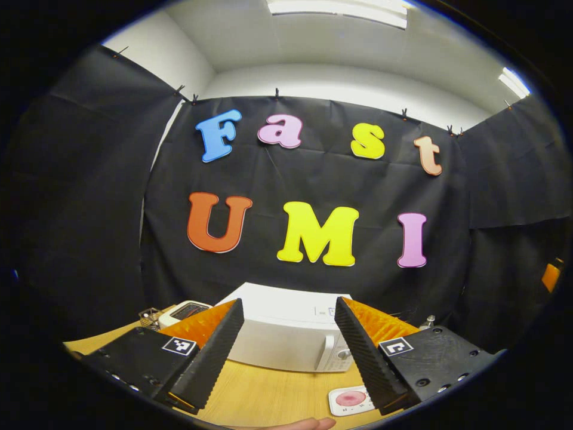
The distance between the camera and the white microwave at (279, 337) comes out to 35 cm.
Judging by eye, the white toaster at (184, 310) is 48 cm from the camera.
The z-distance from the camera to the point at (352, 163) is 83 cm.
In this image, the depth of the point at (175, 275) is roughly 76 cm.
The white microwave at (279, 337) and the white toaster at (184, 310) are 34 cm apart.
